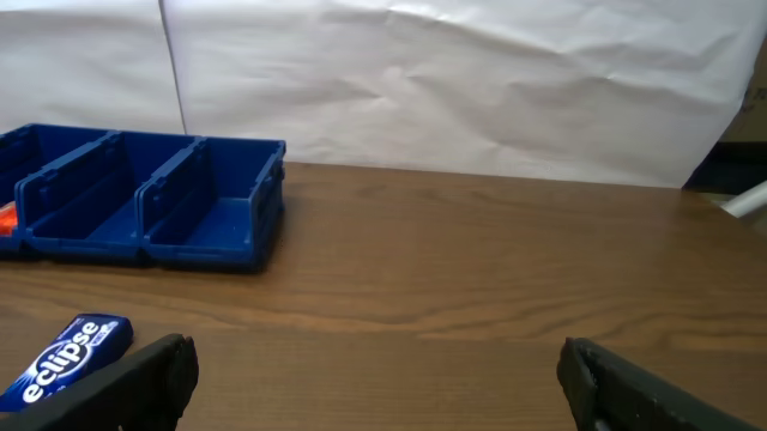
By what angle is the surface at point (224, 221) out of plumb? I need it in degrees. 90
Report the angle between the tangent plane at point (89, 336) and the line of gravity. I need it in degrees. 86
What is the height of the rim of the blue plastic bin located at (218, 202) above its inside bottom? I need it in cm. 8
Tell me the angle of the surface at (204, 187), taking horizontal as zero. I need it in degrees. 88
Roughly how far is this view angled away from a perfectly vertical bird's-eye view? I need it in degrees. 60
